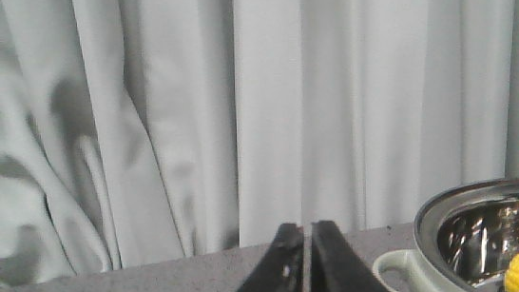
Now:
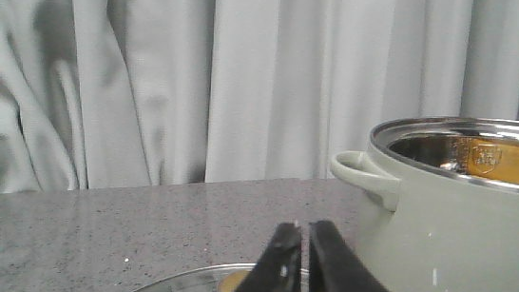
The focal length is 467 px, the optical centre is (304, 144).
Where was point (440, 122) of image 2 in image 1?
[491, 186]
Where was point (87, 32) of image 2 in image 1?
[105, 112]
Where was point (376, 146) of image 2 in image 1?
[424, 251]
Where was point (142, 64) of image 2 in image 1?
[164, 132]
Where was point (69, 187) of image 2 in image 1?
[103, 269]
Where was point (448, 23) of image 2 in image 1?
[487, 50]
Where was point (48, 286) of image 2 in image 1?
out of view
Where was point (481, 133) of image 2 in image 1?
out of view
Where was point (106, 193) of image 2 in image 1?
[140, 271]
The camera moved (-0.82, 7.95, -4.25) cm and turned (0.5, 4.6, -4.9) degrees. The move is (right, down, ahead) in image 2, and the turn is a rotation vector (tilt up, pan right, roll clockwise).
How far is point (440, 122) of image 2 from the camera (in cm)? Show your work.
Same point in image 1: (491, 186)
Lens distortion: small
Corrected for the turn = (491, 186) rotated by (-0.5, -4.6, 4.9) degrees = (445, 203)
Disparity in y = 203 - 122 = 81 px
Pixels from centre = 203 - 144 = 59 px
Depth = (focal length · move down - pixels from centre · move ahead) / disparity = (467 · 7.95 - 59 · (-4.25)) / 81 = (3712.65 - (-250.75)) / 81 = 3963.4 / 81 = 48.9 cm
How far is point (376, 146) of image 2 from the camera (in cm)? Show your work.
Same point in image 1: (424, 251)
Lens distortion: small
Corrected for the turn = (424, 251) rotated by (-0.5, -4.6, 4.9) degrees = (375, 262)
Disparity in y = 262 - 146 = 116 px
Pixels from centre = 262 - 144 = 118 px
Depth = (focal length · move down - pixels from centre · move ahead) / disparity = (467 · 7.95 - 118 · (-4.25)) / 116 = (3712.65 - (-501.5)) / 116 = 4214.15 / 116 = 36.3 cm
